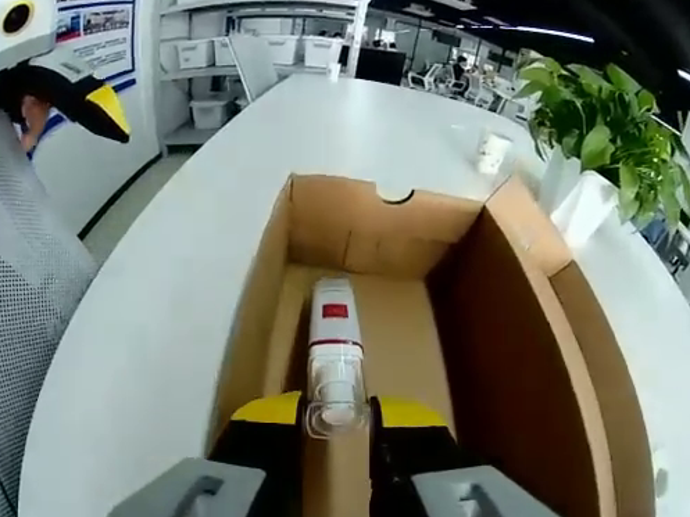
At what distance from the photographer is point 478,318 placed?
0.637 feet

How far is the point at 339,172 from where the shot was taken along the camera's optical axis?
40.7 centimetres

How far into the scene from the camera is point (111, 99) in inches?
4.64

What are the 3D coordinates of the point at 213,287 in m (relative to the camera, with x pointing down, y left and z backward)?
(0.024, 0.109, -0.226)

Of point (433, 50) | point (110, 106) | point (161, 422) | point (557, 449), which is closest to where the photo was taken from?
point (557, 449)

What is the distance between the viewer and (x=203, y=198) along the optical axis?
315 mm

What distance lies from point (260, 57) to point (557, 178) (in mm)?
989

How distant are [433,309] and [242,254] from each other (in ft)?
0.585

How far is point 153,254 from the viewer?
240 mm

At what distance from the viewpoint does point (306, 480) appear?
0.132 metres

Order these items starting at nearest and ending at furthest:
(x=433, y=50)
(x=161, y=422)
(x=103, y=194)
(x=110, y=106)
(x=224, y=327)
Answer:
(x=110, y=106), (x=161, y=422), (x=224, y=327), (x=103, y=194), (x=433, y=50)

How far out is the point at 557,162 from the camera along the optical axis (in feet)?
1.268

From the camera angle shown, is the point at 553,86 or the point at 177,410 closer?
the point at 177,410

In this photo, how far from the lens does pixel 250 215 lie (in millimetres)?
304

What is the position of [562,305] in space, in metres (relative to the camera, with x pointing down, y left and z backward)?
(0.050, -0.232, -0.247)

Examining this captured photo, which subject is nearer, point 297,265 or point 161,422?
point 161,422

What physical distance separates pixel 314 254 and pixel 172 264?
13.3cm

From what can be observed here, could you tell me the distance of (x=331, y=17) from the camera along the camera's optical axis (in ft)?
7.080

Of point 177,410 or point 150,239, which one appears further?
point 150,239

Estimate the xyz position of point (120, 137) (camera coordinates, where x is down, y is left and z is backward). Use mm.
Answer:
(-78, 144, -135)

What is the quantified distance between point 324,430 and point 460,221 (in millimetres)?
184

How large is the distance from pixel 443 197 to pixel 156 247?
0.871 ft

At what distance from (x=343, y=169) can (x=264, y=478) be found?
405 millimetres
